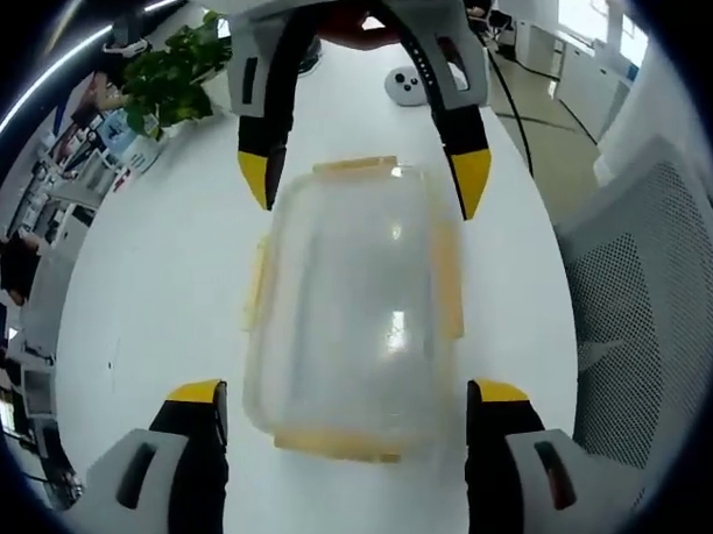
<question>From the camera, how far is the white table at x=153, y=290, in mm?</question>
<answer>About 256 mm from the camera.</answer>
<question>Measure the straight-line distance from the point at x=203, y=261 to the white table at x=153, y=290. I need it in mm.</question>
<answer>That's roughly 109 mm.</answer>
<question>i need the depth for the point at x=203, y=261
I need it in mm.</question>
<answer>Depth: 253 mm.</answer>
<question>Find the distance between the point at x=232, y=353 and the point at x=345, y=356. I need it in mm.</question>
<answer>About 109 mm, straight-line.</answer>
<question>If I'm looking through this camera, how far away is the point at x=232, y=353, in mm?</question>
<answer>Roughly 199 mm from the viewpoint.</answer>
